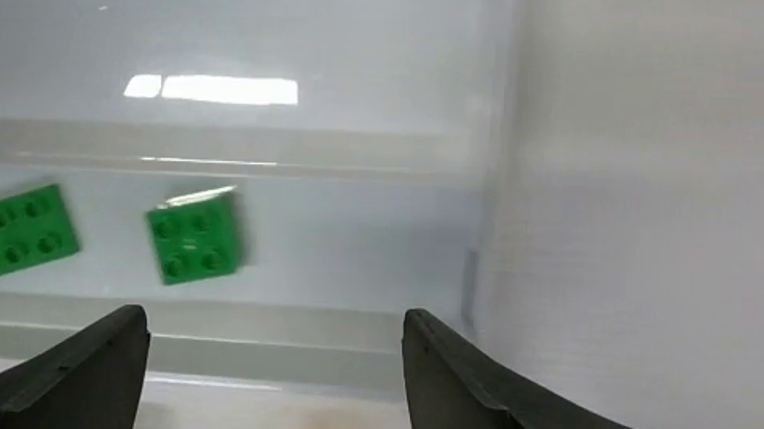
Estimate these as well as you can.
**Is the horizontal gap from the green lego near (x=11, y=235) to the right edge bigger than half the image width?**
Yes

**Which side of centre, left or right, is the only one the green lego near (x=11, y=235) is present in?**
Left

